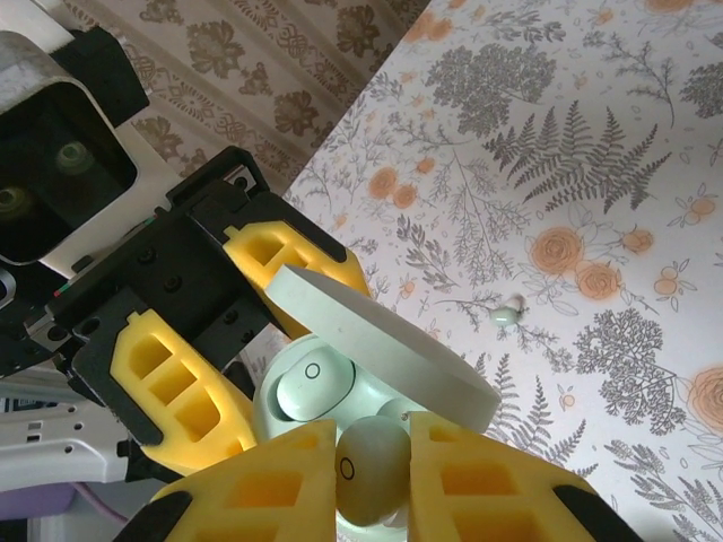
which one is more distant the spot at 214,372 or the spot at 662,351 The spot at 662,351
For the log: distance between the spot at 662,351 and the spot at 170,211? 30.7 cm
So how far away from us is the spot at 449,49 in this picture? 50.9 cm
